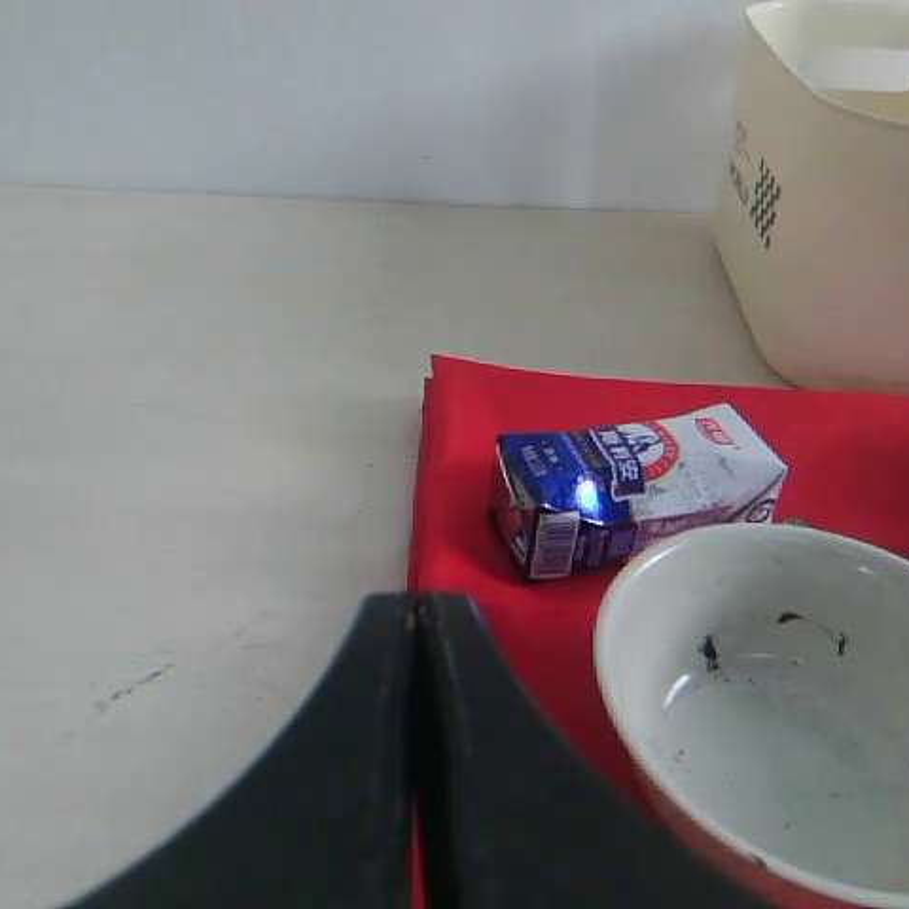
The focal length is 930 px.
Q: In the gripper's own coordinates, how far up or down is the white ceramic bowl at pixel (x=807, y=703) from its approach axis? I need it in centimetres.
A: Down by 12.6 cm
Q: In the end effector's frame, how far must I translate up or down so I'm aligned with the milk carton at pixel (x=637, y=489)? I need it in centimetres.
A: Down by 7.6 cm
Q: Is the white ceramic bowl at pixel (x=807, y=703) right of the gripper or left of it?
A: Right
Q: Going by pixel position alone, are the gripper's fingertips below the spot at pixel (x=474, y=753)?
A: No
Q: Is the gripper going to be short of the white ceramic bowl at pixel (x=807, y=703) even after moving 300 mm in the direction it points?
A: No
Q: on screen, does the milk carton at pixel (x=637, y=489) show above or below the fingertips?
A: Above
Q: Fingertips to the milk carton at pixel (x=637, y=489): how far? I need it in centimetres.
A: 23.9 cm
